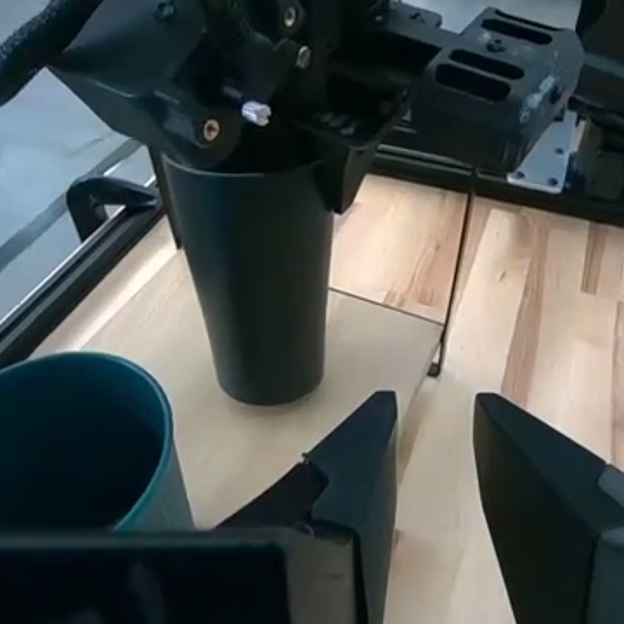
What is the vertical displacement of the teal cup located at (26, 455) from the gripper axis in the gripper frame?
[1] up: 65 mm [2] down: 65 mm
[2] down: 65 mm
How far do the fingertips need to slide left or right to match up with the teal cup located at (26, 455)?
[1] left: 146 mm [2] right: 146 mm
[1] left: 146 mm
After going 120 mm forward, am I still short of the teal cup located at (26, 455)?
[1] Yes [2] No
[2] No
